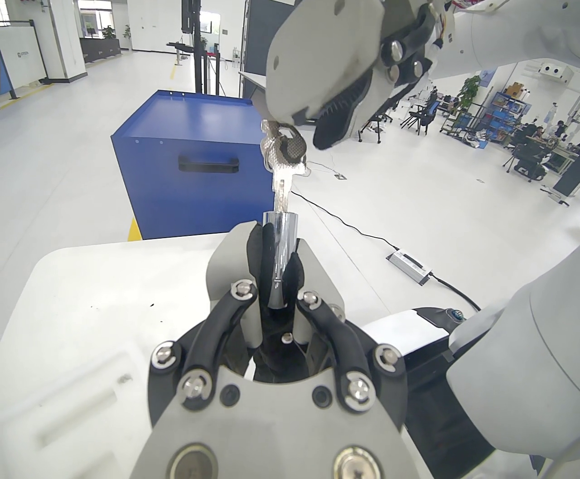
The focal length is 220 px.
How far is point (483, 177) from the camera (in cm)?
357.0
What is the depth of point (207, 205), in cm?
59.1
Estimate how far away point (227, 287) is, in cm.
9.0
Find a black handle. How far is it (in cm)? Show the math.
Position in the image: (190, 167)
Edge pixels: (178, 163), (238, 166)
Size in pixels = sqrt((238 - 178)**2 + (166 - 163)**2) = 60 px
Actual size ~ 13.8 cm
Depth = focal length * actual size / size in pixels = 220 * 13.8 / 60 = 50.6 cm
